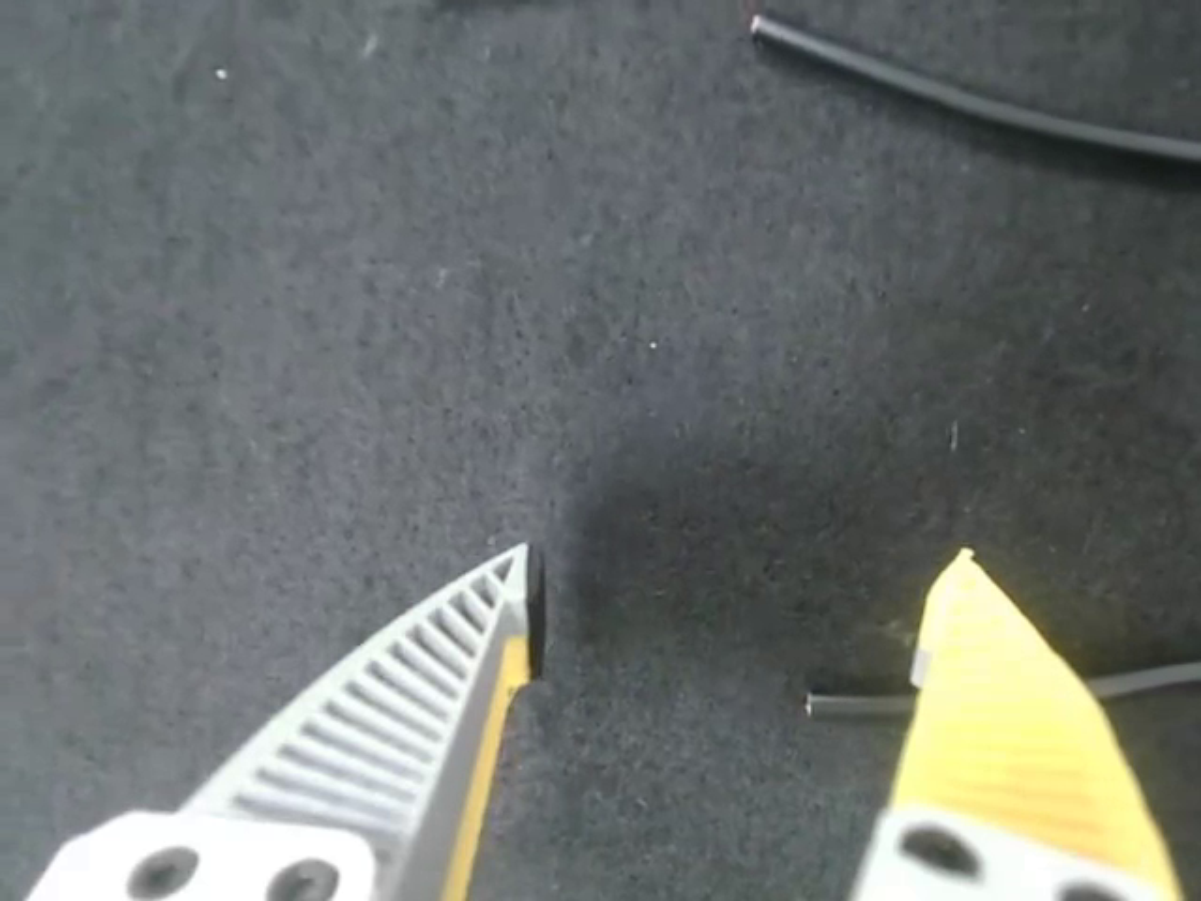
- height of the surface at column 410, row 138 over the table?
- 0.0cm
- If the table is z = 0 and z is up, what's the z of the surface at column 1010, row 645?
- 3.0cm
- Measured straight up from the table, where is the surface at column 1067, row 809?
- 5.5cm
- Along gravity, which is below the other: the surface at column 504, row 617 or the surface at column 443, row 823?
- the surface at column 504, row 617
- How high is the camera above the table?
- 12.9cm
